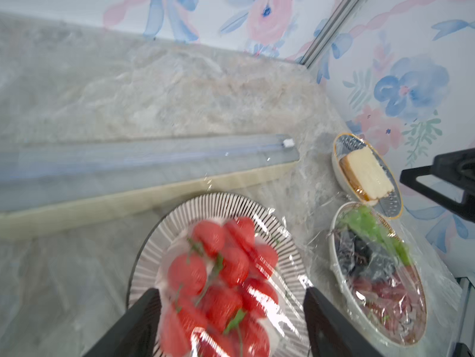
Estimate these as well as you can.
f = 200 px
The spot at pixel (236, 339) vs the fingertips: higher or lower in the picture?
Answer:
lower
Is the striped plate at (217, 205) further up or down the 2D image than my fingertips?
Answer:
up
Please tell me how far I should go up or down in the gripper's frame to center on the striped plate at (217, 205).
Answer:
down: 5.3 cm
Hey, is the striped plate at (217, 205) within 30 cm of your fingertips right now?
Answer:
yep
